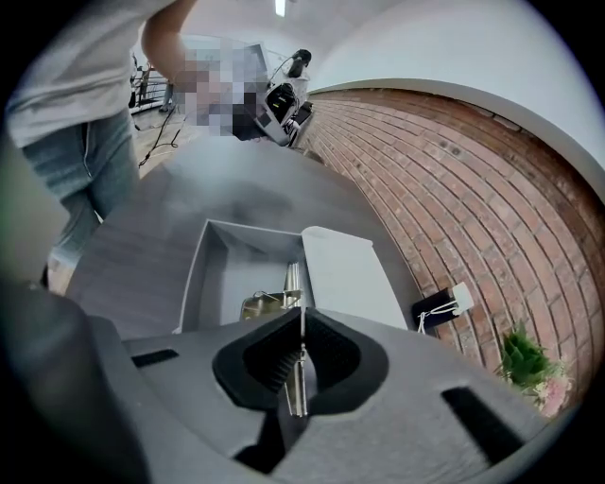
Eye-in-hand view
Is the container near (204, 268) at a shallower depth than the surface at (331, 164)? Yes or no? yes
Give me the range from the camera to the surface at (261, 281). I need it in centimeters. ~19.7 cm
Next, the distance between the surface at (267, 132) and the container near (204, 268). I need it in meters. ~0.241 m
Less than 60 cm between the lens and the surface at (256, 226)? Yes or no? yes
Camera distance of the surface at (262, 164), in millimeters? ~419 mm
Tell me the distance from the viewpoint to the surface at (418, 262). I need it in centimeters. ~44.6 cm
